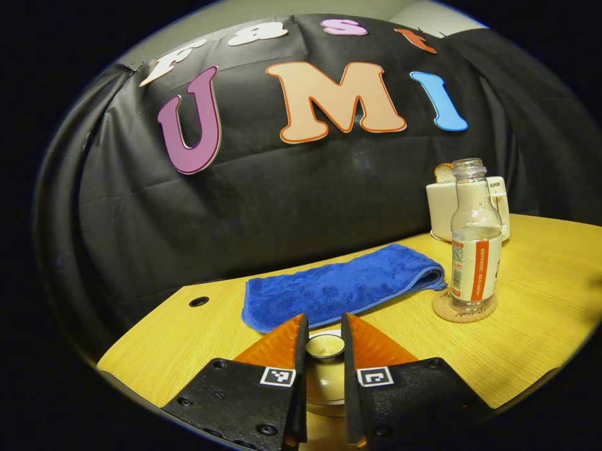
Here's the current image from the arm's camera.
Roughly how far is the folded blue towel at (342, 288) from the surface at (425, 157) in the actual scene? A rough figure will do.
around 47 centimetres

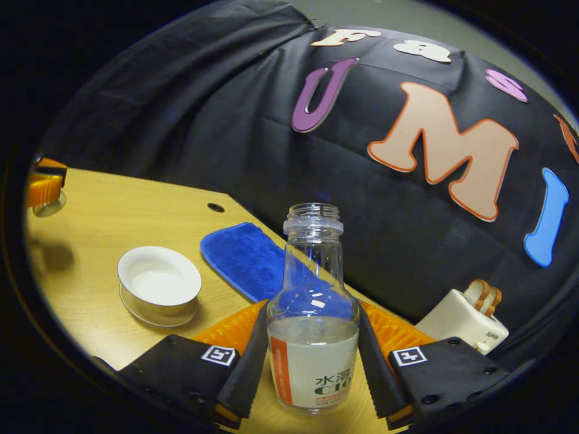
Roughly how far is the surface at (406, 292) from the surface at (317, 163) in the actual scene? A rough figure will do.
around 45 centimetres

